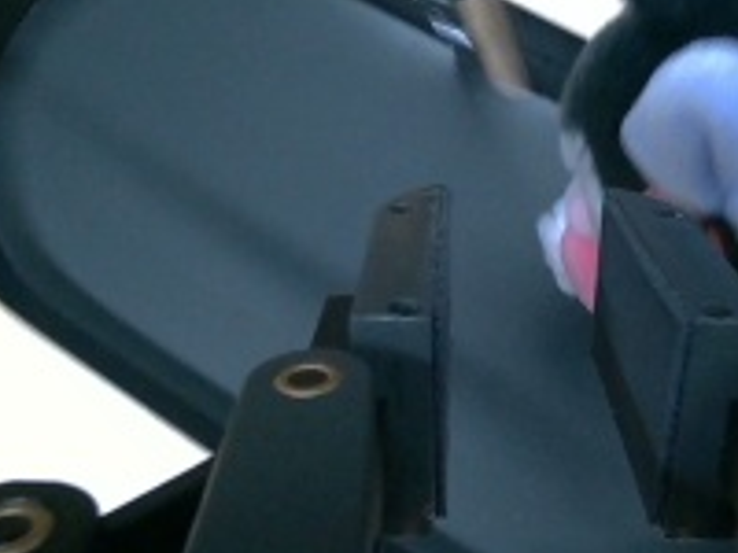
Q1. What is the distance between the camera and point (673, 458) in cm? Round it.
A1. 8 cm.

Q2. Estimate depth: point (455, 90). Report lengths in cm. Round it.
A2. 25 cm.

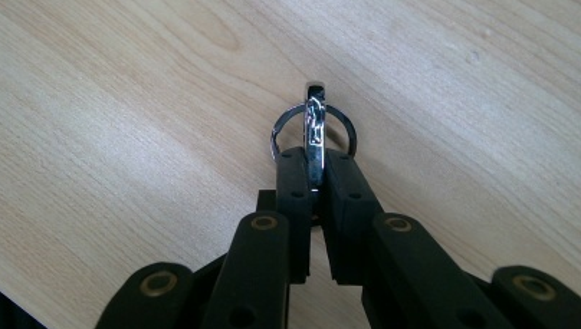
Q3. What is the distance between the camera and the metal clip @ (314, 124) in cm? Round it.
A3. 9 cm.

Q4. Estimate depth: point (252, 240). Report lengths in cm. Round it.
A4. 7 cm.

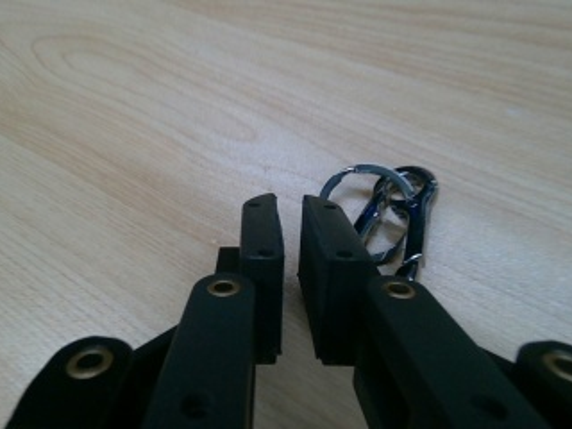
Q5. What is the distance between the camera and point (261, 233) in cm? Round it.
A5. 8 cm.

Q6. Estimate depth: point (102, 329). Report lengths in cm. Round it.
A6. 11 cm.

